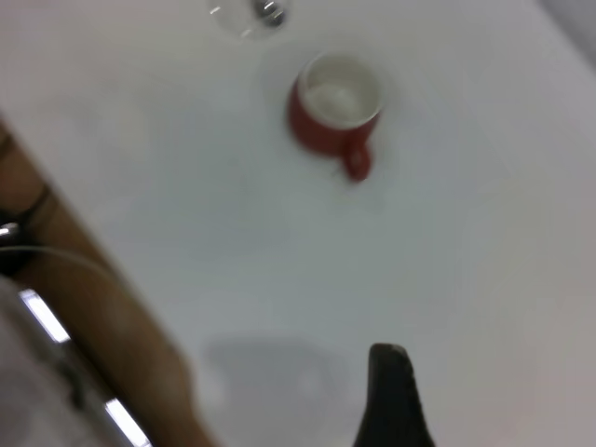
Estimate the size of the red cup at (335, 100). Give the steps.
Actual span ≈ 9.8 cm
Opposite edges: (326, 154), (343, 54)
Span in pixels = sqrt((343 - 326)^2 + (154 - 54)^2) = 101 px
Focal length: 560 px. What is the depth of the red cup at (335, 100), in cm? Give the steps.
Depth = focal length * actual span / span in pixels = 560 * 9.8 / 101 = 54.3 cm
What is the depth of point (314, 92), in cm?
54.2
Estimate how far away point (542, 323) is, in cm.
58.9
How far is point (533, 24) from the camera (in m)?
0.66
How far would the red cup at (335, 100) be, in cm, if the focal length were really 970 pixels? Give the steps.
Depth = focal length * actual span / span in pixels = 970 * 9.8 / 101 = 94.1 cm
